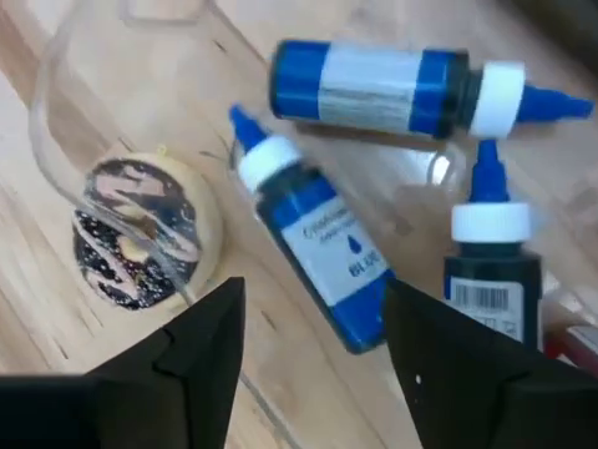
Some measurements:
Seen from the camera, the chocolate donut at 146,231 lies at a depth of 19.6 cm.
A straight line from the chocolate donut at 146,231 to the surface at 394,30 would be 15.2 cm long.
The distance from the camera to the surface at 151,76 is 22.5 cm.
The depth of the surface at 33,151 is 25.0 cm.
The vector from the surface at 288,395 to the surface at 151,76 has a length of 19.0 cm.
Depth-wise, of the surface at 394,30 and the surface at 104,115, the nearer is the surface at 394,30.
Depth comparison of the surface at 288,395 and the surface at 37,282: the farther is the surface at 37,282.
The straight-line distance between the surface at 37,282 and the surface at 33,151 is 8.5 cm.
